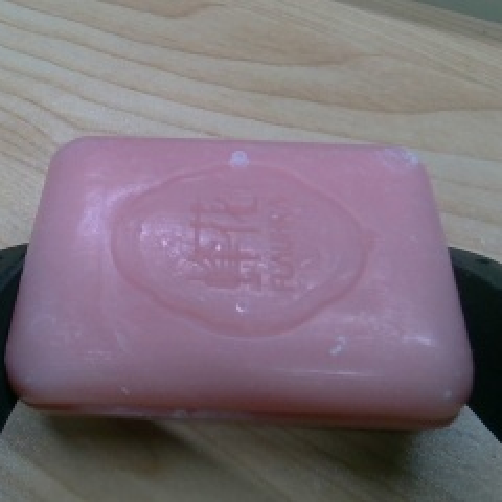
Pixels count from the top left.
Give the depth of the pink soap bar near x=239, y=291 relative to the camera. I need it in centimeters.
7.2 cm.

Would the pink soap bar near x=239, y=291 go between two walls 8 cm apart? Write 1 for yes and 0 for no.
1

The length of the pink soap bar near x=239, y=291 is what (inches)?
2.8 in.

